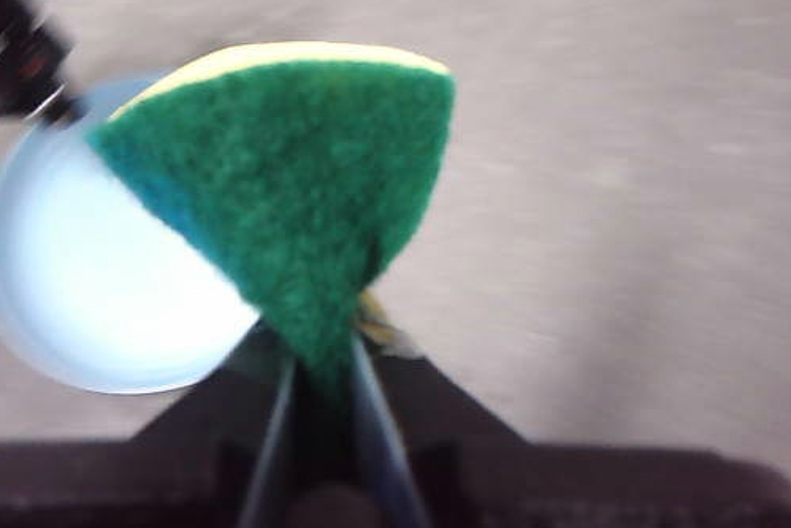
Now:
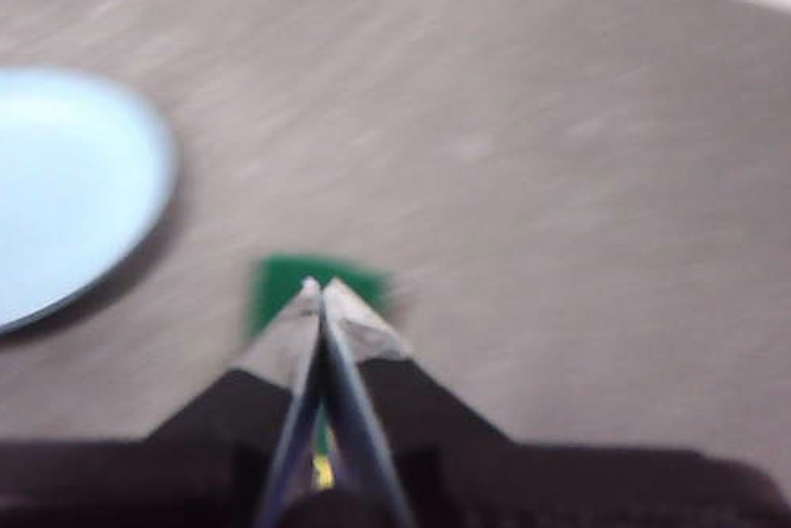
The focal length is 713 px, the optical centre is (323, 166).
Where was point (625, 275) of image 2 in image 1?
[773, 317]
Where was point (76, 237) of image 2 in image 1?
hidden
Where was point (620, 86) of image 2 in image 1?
[769, 94]
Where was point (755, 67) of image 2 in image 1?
out of view
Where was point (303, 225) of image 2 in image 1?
[452, 268]
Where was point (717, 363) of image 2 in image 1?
out of view
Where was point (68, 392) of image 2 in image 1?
hidden
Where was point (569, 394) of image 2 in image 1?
[717, 444]
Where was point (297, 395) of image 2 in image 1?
on the gripper
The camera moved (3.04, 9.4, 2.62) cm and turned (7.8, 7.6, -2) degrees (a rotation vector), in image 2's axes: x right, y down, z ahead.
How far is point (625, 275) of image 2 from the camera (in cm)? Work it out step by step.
Match in image 1: (773, 317)
Lens distortion: small
Corrected for the turn = (773, 317) rotated by (-7.8, -7.6, 2) degrees = (658, 421)
Parallax in y = 421 - 275 = 146 px
Pixels from centre = 421 - 166 = 255 px
Depth = (focal length · move down - pixels from centre · move ahead) / parallax = (713 · 9.4 - 255 · 2.62) / 146 = (6702.2 - 668.1) / 146 = 6034.1 / 146 = 41.3 cm
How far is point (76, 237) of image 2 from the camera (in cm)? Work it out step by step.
Match in image 1: hidden, so can't triangulate
Depth ≈ 40.0 cm
